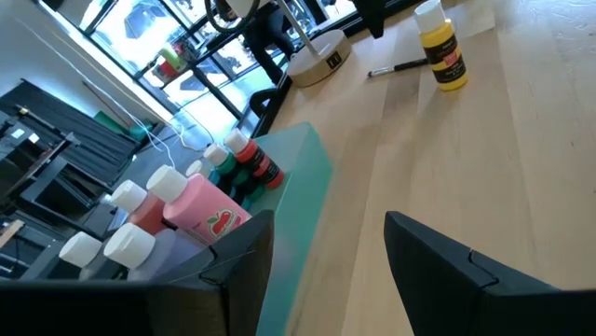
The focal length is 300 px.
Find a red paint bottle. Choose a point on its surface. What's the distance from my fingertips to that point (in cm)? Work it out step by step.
Where the fingertips would meet: at (328, 223), depth ~ 11.0 cm
Red paint bottle: at (251, 157), depth ~ 41.0 cm
Forward = object depth - fingertip depth = 41.0 - 11.0 = 30.0 cm
Right of the fingertips ~ -7.6 cm
Down from the fingertips ~ -3.8 cm
Distance = sqrt(forward**2 + right**2 + down**2) = sqrt(30.0**2 + (-7.6)**2 + (-3.8)**2) = 31.2 cm
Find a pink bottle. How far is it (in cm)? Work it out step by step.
Location: (201, 210)
Edges: (176, 225), (211, 183)
Span in pixels = sqrt((211 - 176)**2 + (225 - 183)**2) = 55 px
Real span ~ 4.6 cm
Distance from the camera = focal length * real span / span in pixels = 300 * 4.6 / 55 = 25.1 cm
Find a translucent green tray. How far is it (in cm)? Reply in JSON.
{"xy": [292, 199], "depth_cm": 31.4}
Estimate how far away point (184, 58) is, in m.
2.326
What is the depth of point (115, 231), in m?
2.817
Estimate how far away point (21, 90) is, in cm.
366.0
